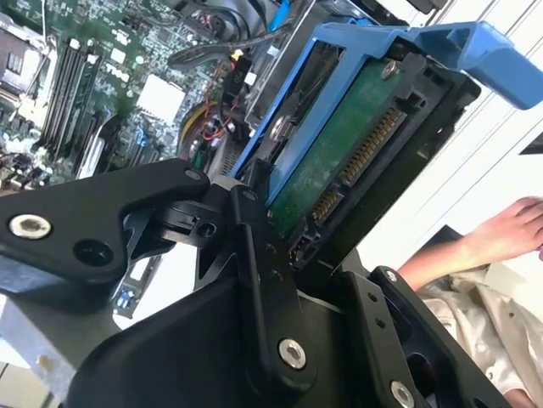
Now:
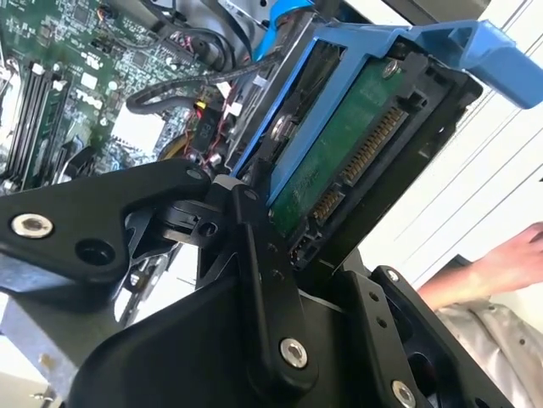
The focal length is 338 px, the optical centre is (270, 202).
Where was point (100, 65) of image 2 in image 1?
[128, 41]
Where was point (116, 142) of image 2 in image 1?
[141, 112]
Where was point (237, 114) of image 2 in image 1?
[251, 83]
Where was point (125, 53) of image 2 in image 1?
[151, 31]
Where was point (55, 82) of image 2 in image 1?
[89, 56]
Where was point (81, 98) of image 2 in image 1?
[110, 71]
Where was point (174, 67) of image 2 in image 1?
[194, 43]
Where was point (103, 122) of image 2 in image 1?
[129, 94]
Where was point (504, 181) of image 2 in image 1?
[491, 151]
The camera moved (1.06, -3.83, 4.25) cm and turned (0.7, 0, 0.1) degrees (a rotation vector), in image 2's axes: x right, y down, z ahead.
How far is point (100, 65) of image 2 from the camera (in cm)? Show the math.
Match in image 1: (128, 41)
Lens distortion: small
With the camera's turn undone = (128, 41) rotated by (-0.7, 0, -0.1) degrees = (129, 46)
Shift in x = 129 - 100 = 29 px
Pixels from centre = 129 - 270 = -141 px
Depth = (focal length * move right - pixels from centre * move ahead) / shift = (338 * 1.06 - (-141) * 4.25) / 29 = (358.28 - (-599.25)) / 29 = 957.53 / 29 = 33.0 cm
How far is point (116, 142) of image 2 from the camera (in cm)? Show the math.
Match in image 1: (141, 112)
Lens distortion: small
With the camera's turn undone = (141, 112) rotated by (-0.7, 0, -0.1) degrees = (141, 117)
Shift in x = 141 - 116 = 25 px
Pixels from centre = 141 - 270 = -129 px
Depth = (focal length * move right - pixels from centre * move ahead) / shift = (338 * 1.06 - (-129) * 4.25) / 25 = (358.28 - (-548.25)) / 25 = 906.53 / 25 = 36.3 cm
